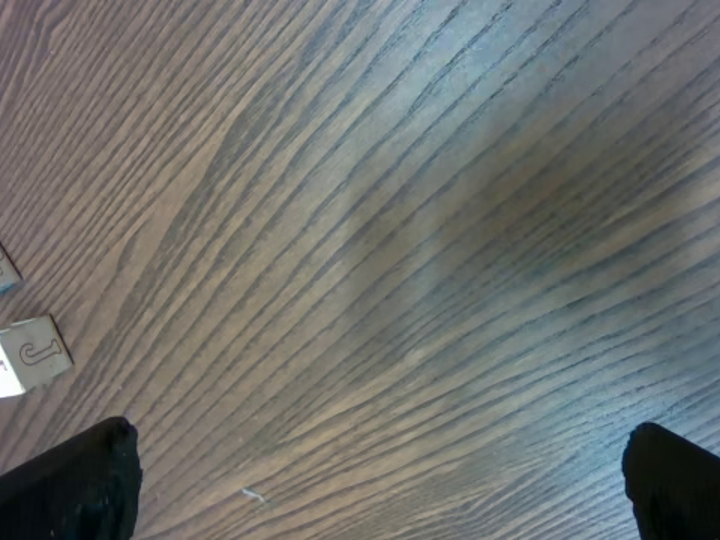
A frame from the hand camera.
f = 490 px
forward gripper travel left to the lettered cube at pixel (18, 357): 0.12m
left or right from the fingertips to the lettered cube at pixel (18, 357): Left
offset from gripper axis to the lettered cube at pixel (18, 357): Left by 0.18m and down by 0.07m
